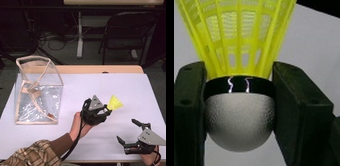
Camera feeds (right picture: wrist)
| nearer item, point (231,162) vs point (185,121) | Point (185,121) |
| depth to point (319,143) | 7.8 cm |
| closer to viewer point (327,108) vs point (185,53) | Point (327,108) |
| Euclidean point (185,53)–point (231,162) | 14.1 cm |
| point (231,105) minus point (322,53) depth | -24.7 cm |
